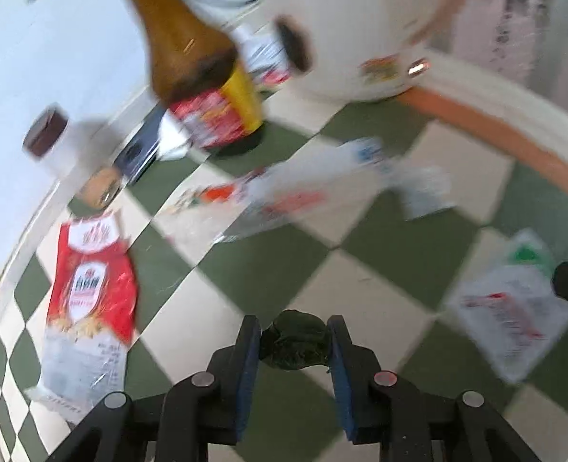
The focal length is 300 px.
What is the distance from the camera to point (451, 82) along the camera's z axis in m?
0.26

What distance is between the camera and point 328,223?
0.713ft

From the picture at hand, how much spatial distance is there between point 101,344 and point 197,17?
0.30m

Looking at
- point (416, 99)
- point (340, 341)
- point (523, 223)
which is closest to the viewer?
point (340, 341)

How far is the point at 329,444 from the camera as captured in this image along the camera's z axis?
0.14 m

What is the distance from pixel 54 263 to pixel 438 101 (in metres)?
0.49

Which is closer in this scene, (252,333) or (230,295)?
(252,333)

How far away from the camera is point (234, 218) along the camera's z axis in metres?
0.24

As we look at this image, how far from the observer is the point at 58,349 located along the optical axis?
0.762ft

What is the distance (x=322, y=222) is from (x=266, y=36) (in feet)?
1.08

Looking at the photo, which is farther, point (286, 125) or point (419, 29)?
point (286, 125)

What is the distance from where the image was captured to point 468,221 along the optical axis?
185mm

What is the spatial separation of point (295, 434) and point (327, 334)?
96mm

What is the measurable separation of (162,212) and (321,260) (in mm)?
170

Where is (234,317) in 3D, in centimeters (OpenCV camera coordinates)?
(-3.6, 6.2, 20.3)

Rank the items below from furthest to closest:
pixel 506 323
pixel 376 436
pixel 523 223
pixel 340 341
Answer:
pixel 523 223 → pixel 506 323 → pixel 340 341 → pixel 376 436

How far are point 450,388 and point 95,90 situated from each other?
1.556 feet

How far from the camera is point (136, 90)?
1.113 ft

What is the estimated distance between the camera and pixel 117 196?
0.32 m

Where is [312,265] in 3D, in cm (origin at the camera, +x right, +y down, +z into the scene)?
(2.0, 2.4, 20.5)

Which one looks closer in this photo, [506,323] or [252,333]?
[252,333]

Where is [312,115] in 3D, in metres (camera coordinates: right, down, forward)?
(0.028, -0.118, 0.280)

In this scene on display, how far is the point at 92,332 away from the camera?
0.755ft
